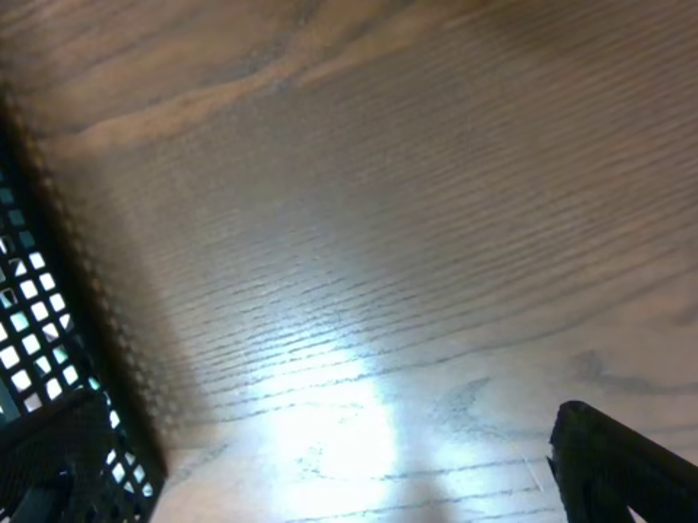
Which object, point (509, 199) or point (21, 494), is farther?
point (509, 199)

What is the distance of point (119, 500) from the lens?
10.07 inches

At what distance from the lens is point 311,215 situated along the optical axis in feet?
0.82

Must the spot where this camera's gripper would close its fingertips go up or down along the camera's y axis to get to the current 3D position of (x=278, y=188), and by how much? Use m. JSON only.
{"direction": "up", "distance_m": 0.073}

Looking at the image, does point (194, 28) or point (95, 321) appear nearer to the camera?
point (194, 28)

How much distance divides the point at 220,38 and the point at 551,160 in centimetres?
17.5

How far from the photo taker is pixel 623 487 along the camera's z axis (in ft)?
0.25

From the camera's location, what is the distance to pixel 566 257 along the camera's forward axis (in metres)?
0.25

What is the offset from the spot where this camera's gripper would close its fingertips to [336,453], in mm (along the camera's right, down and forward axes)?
(-3, 82, 190)

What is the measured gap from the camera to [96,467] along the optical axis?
9.2cm

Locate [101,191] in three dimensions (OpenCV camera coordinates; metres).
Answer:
(-0.138, -0.039, 0.255)

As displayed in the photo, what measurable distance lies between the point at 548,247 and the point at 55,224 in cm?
27.1

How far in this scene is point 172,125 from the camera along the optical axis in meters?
0.24

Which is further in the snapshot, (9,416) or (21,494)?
(9,416)

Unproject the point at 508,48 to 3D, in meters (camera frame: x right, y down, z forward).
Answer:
(0.075, -0.101, 0.225)

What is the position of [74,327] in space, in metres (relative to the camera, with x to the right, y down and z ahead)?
(-0.152, 0.037, 0.253)

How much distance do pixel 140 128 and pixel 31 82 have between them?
0.07 metres

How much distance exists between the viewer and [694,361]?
0.836 feet

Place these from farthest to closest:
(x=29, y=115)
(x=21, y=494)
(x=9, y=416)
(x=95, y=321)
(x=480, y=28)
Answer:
(x=95, y=321) > (x=29, y=115) > (x=480, y=28) > (x=9, y=416) > (x=21, y=494)

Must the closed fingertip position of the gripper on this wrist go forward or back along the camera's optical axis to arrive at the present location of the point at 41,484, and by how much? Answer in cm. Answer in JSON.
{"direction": "back", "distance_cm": 2.1}

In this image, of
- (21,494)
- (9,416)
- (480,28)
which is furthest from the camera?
(480,28)

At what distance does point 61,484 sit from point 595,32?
26.0 cm

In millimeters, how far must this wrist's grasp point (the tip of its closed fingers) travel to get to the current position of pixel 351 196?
167

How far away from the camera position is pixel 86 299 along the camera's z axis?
270mm

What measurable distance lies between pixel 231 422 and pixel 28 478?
22.4 centimetres

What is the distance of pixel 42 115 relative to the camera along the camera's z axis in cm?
24.7
